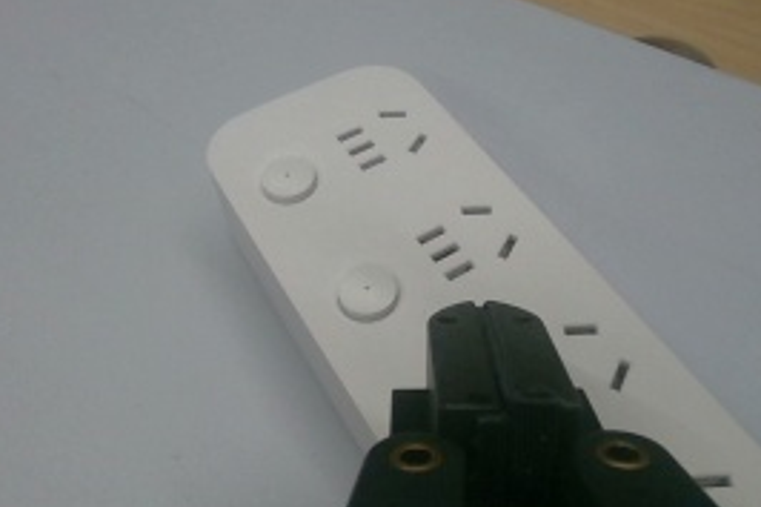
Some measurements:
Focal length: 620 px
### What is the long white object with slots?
It is a power strip.

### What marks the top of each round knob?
Each has a tiny dark dot near its center.

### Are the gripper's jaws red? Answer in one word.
Black.

